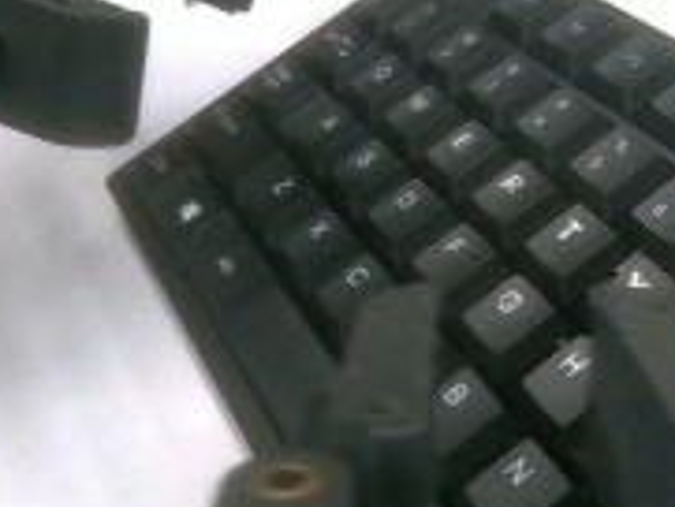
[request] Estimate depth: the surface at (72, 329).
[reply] I'd estimate 0.223 m.
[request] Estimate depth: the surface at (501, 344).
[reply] I'd estimate 0.145 m.
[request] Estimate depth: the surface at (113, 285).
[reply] I'd estimate 0.228 m.
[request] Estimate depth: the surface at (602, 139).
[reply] I'd estimate 0.164 m.
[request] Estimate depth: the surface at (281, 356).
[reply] I'd estimate 0.167 m.
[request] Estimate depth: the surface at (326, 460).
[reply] I'd estimate 0.070 m.
